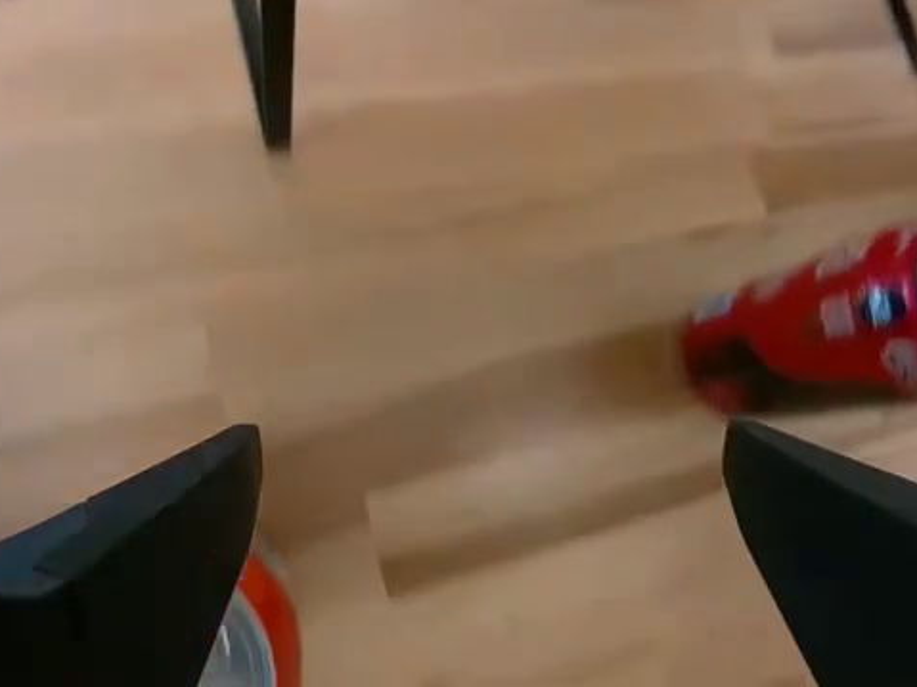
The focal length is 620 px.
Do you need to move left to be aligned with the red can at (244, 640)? Yes.
